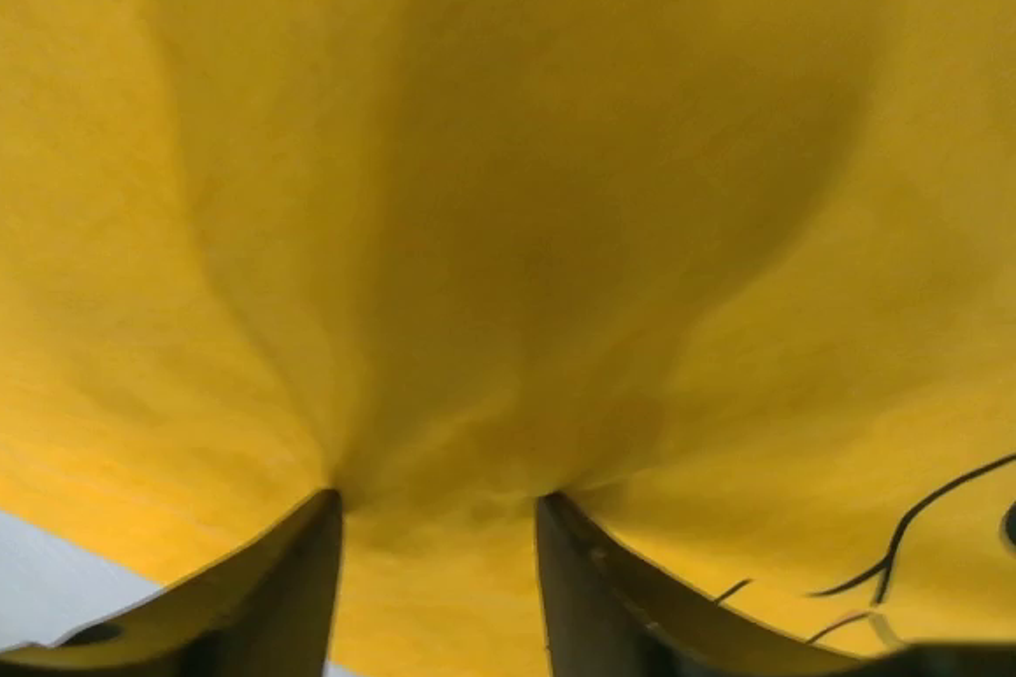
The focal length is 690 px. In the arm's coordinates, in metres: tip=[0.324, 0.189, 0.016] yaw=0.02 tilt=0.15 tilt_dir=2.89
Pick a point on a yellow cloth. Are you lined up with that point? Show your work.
Yellow cloth: pixel (451, 249)
Going straight down, the gripper lands at: (437, 497)
Error right in the image ≈ 0.003 m
Error up in the image ≈ 0.068 m
Image right, in the arm's axes = (cos(yaw), sin(yaw)) = (cos(0.02), sin(0.02)) = (1.000, 0.020)
Image up, in the arm's axes = (-sin(yaw), cos(yaw)) = (-0.020, 1.000)
Move = error right × image right + error up × image up = 0.003 × (1.000, 0.020) + 0.068 × (-0.020, 1.000) = (0.002, 0.068) m
New position = tip + move = (0.324, 0.189) + (0.002, 0.068) = (0.326, 0.257) m
Distance to move = √(0.002² + 0.068²) = 0.068 m
Lined up (within 0.02 m)? 0.068 ≥ 0.02, so no
